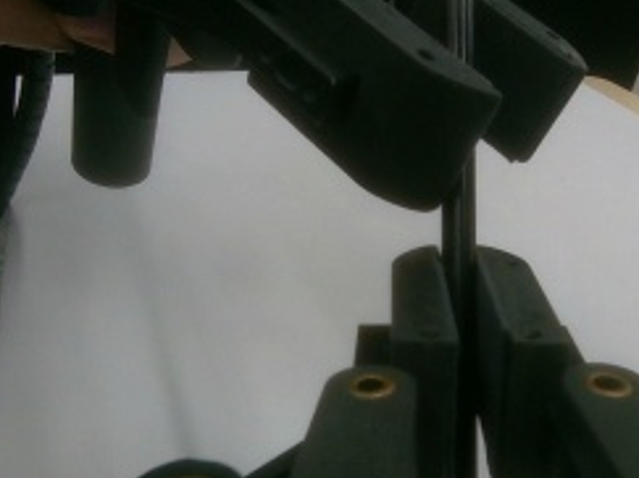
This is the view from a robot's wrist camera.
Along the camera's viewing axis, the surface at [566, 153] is 411 mm out.
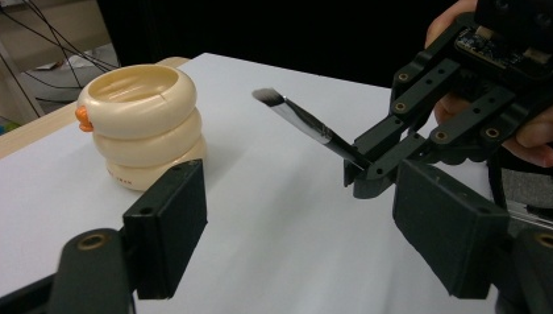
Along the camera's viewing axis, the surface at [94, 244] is 62 mm out.
